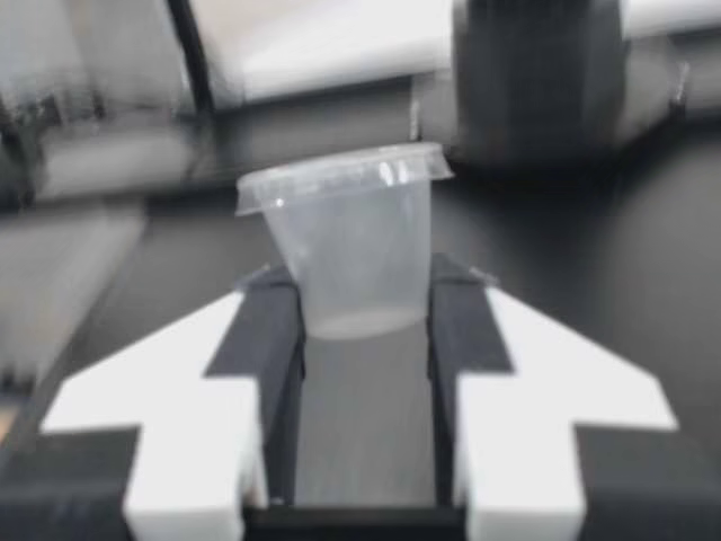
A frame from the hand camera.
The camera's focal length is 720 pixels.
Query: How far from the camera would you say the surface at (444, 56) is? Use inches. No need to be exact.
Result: 28 inches
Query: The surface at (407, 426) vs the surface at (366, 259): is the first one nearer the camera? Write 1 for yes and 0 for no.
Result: 0
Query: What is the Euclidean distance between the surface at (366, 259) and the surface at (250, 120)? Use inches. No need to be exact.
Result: 25 inches
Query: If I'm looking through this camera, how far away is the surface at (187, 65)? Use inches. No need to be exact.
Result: 29 inches
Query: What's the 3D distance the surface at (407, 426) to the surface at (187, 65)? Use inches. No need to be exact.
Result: 21 inches
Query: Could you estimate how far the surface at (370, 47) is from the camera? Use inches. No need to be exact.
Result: 30 inches
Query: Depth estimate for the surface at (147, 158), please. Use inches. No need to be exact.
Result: 27 inches
